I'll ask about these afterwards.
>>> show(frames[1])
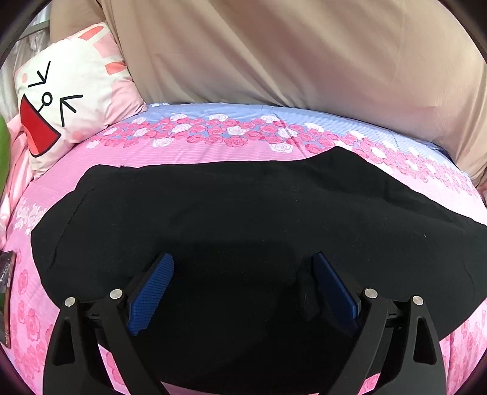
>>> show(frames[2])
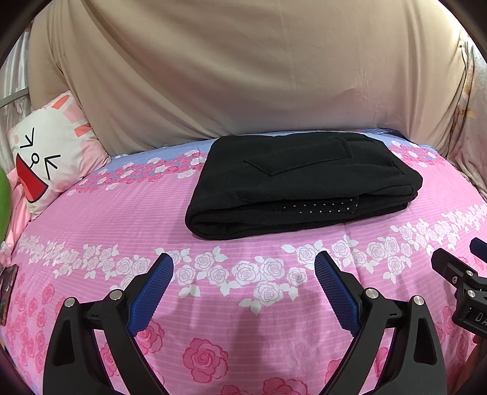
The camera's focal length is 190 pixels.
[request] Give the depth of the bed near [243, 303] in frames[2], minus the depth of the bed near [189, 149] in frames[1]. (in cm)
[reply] -9.9 centimeters
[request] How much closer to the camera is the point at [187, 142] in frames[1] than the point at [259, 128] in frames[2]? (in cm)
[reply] 18.5 centimeters
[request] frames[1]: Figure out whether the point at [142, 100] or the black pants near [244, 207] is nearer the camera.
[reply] The black pants near [244, 207]
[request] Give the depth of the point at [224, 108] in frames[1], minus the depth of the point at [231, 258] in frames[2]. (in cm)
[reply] 18.3 centimeters
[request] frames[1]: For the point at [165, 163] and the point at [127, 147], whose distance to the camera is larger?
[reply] The point at [127, 147]
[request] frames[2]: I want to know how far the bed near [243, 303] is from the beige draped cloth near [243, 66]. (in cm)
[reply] 40.9 centimeters
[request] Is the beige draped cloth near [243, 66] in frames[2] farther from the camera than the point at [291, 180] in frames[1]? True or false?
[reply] True
